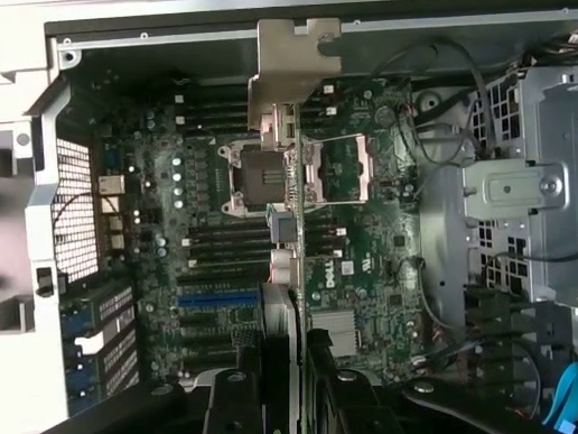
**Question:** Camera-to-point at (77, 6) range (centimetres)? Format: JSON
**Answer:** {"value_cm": 43.9}

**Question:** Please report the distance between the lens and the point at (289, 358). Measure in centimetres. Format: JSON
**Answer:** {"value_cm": 13.7}

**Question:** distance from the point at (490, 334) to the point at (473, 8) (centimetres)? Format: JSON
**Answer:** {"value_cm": 25.6}

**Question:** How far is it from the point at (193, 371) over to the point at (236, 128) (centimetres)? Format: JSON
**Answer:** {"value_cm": 24.3}

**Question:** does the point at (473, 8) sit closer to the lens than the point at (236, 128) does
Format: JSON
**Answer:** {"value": true}

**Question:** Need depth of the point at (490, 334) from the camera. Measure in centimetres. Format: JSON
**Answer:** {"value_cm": 37.7}

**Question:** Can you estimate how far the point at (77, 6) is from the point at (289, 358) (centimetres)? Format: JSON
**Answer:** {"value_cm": 45.4}

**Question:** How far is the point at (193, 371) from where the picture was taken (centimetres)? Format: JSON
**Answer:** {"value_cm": 43.4}

